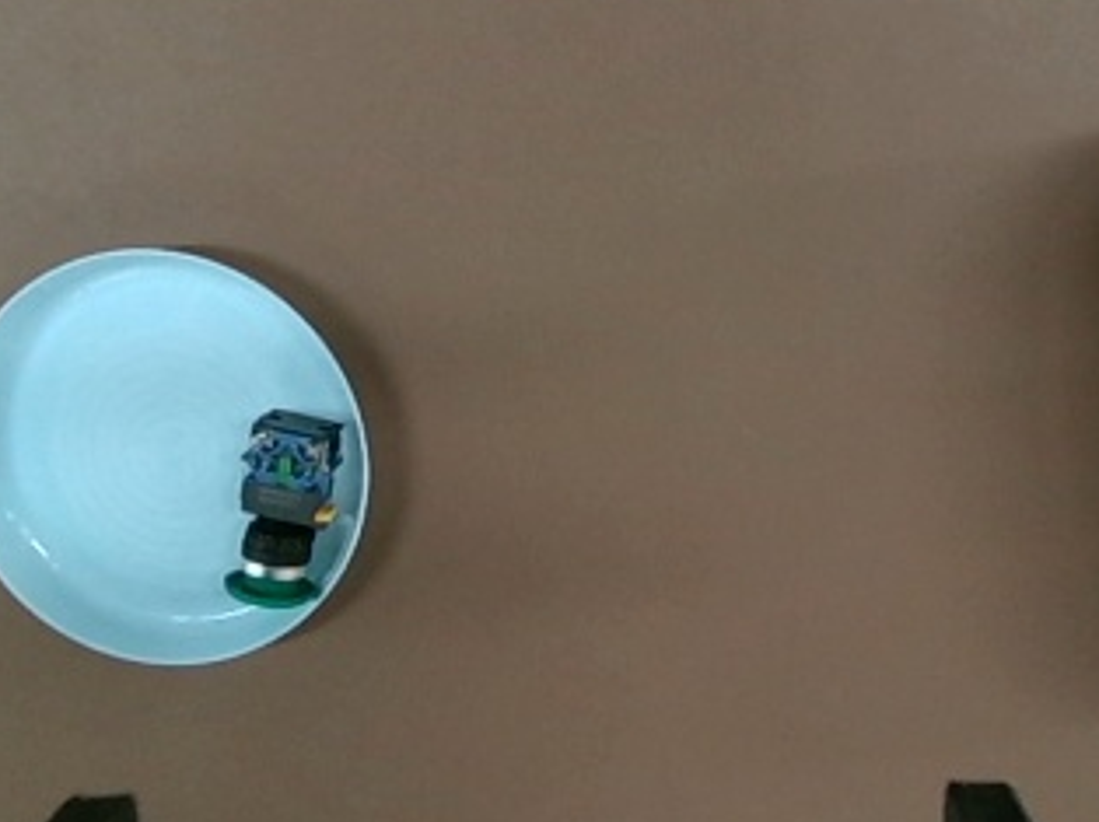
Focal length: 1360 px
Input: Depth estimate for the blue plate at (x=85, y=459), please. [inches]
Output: 23.6 in
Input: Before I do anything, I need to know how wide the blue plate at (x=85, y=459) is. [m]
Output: 0.186 m
